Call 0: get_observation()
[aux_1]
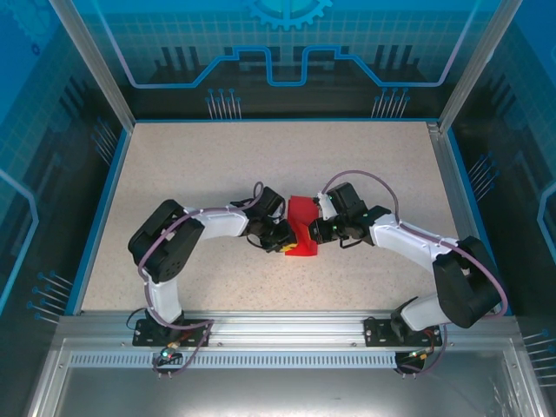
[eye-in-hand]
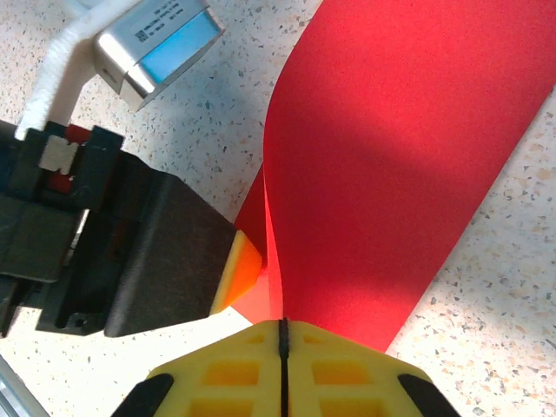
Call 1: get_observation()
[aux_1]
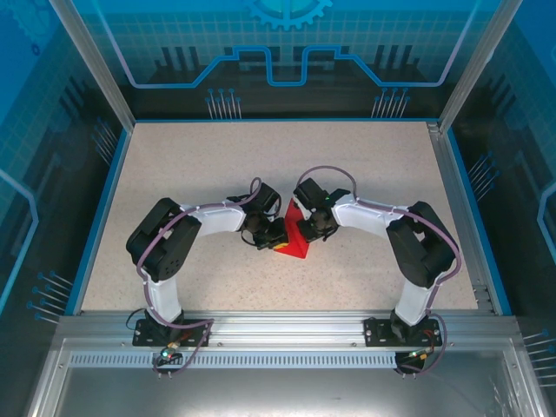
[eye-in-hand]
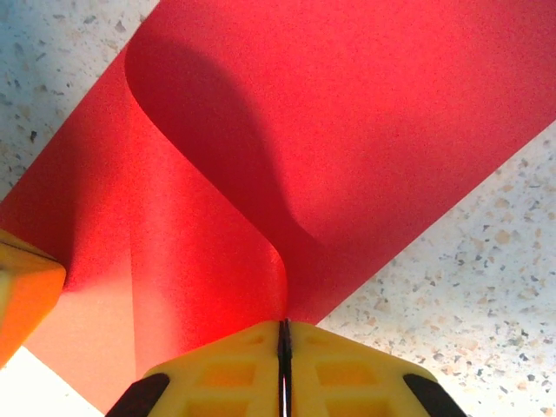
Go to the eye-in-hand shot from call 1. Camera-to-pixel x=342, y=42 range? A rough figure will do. 9 cm
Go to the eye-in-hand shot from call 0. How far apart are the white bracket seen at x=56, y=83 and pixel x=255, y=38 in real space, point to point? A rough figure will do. 11 cm
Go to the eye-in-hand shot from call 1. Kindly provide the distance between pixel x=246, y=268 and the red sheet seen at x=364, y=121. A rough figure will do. 6 cm
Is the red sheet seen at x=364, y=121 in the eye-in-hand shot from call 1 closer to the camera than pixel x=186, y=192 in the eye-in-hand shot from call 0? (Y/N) Y
